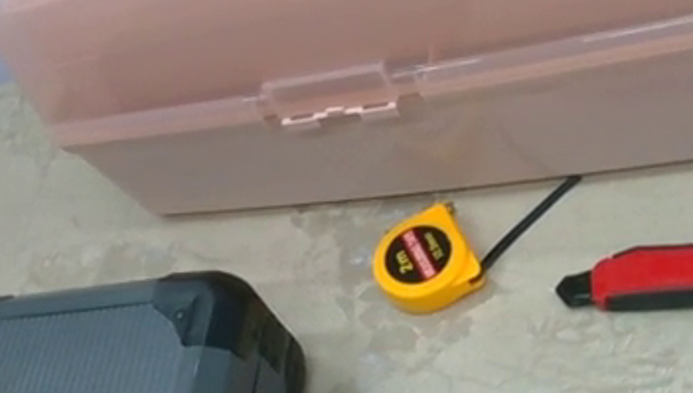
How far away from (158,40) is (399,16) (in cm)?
13.4

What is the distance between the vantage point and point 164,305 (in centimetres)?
43.7

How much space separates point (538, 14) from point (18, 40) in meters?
0.286

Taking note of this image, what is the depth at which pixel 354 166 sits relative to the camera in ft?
1.711

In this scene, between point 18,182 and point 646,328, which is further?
point 18,182

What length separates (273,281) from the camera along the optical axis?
55.3 cm

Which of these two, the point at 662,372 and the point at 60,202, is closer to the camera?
the point at 662,372

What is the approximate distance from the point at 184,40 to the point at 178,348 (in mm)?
164

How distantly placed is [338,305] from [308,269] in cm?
3.7

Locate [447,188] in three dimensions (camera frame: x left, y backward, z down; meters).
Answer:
(-0.061, -0.532, -0.005)

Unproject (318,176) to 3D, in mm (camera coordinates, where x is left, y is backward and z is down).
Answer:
(18, -536, -12)

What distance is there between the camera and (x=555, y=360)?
449mm

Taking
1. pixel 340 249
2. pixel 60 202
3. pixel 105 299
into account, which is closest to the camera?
pixel 105 299

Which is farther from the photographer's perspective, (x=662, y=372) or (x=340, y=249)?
(x=340, y=249)

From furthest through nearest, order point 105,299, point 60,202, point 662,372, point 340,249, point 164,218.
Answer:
point 60,202, point 164,218, point 340,249, point 105,299, point 662,372

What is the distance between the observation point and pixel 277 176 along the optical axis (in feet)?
1.779

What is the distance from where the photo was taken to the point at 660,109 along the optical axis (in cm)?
44.5

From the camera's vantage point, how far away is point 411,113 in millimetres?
467

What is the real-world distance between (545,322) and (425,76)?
0.147 meters

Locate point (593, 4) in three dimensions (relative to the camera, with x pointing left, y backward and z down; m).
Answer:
(-0.112, -0.400, -0.088)

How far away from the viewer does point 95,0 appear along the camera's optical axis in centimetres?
45.0

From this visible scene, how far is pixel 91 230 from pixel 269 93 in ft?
0.839

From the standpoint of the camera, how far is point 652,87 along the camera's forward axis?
1.415 feet
